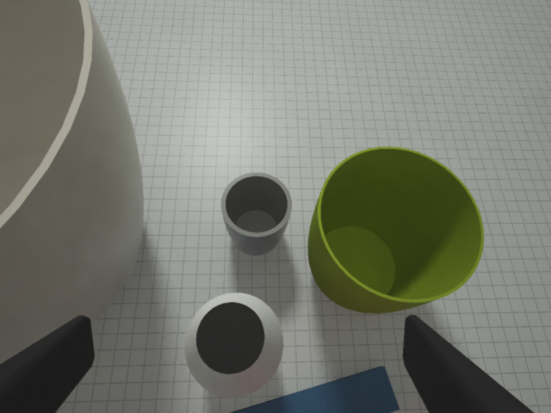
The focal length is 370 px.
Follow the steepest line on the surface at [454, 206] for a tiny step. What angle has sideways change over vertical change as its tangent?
1°
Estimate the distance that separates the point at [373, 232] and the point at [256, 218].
100 mm
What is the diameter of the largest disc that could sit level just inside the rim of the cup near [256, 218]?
44 mm
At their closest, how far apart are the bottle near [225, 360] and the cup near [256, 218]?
42 mm
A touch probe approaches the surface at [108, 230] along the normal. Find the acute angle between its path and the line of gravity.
83°
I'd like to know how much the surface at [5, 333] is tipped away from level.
86°
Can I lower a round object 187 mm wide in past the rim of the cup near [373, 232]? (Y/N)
N
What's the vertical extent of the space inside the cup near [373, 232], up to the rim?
103 mm
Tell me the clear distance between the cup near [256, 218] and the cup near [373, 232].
15 mm
